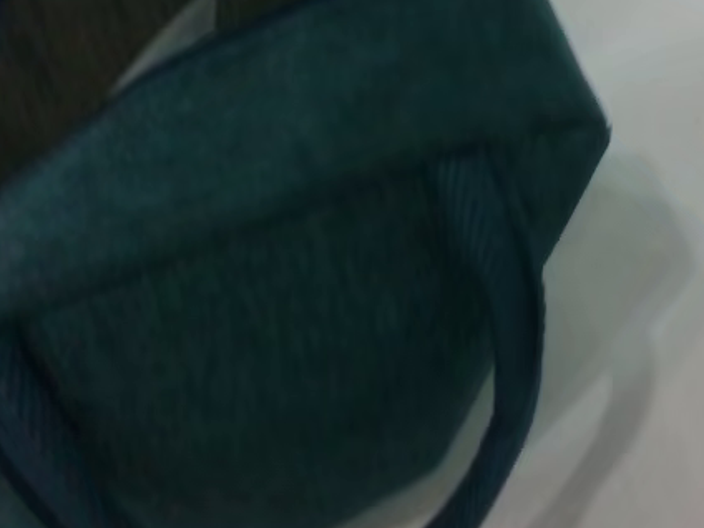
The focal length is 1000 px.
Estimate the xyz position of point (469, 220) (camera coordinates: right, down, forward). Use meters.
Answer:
(0.026, -0.010, 0.218)

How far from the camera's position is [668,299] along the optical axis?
1.159ft

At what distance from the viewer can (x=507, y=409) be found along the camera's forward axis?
0.23 metres

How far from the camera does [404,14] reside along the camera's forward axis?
215 millimetres

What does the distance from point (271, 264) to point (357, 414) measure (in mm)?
51

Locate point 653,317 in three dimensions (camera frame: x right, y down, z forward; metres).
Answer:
(0.106, 0.019, 0.350)

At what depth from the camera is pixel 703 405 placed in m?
0.33

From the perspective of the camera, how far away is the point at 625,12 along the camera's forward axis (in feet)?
1.44

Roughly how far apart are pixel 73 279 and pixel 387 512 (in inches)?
6.40

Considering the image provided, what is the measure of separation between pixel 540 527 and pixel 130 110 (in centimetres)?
19.0

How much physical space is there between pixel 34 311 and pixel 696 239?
24.4cm

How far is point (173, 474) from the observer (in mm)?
243

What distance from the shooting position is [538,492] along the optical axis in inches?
12.86

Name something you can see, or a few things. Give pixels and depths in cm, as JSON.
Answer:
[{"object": "loop handle", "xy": [508, 366], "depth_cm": 22.8}]

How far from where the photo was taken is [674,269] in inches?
14.12

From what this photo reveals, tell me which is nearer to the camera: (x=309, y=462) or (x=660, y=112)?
(x=309, y=462)

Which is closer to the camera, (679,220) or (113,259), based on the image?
(113,259)
